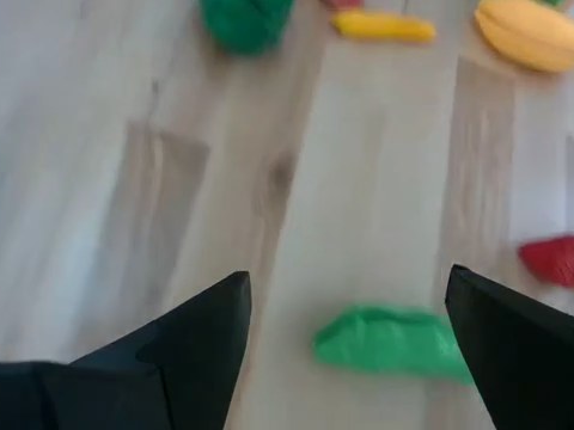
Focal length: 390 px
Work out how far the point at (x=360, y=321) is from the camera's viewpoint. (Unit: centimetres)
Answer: That's 17.3 centimetres.
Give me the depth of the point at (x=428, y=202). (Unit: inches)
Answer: Its depth is about 8.5 inches.
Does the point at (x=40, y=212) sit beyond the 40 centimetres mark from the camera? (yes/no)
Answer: no
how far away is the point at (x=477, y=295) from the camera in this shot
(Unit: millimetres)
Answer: 86 millimetres.
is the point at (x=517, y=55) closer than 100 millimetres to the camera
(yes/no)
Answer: no
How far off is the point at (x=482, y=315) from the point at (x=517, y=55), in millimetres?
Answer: Close to 237 millimetres.
